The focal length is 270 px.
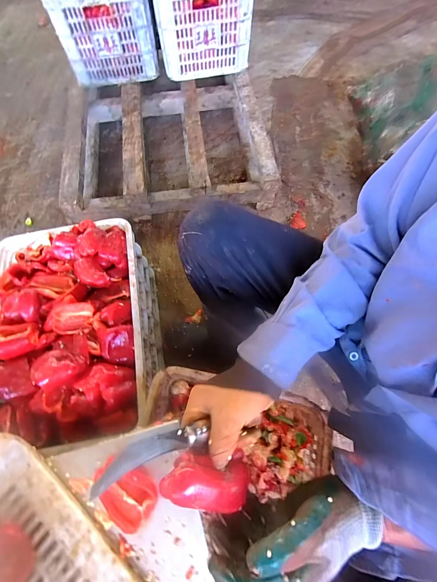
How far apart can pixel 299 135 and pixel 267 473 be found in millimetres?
1244

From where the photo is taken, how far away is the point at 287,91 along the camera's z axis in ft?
4.234

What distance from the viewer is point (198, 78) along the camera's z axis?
3.635 ft

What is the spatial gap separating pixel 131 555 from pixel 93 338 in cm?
37.7

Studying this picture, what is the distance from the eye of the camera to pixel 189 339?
0.795 metres

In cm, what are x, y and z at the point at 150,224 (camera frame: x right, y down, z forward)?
(-25.9, -24.9, 101.3)

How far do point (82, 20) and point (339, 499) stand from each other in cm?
140.4

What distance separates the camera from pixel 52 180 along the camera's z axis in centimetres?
111.0

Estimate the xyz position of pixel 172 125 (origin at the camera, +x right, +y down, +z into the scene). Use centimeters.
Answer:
(-21.0, -74.2, 120.9)

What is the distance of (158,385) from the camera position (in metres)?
0.536

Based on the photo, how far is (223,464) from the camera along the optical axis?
0.315 m

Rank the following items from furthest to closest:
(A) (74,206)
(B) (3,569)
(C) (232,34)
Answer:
(C) (232,34)
(A) (74,206)
(B) (3,569)

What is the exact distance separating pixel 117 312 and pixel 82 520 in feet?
1.161

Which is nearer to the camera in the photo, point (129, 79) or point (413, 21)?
point (129, 79)

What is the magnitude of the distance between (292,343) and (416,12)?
210.8cm

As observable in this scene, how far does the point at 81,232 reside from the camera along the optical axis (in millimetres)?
668

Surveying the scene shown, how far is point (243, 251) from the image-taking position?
425mm

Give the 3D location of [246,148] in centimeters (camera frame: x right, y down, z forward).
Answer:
(10.6, -56.5, 109.2)

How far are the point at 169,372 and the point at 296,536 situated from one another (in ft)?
1.116

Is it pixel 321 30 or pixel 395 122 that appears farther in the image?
pixel 321 30

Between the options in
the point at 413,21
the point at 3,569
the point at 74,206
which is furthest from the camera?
the point at 413,21

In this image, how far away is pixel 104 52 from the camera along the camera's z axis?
38.52 inches

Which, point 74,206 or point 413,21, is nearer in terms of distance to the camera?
point 74,206
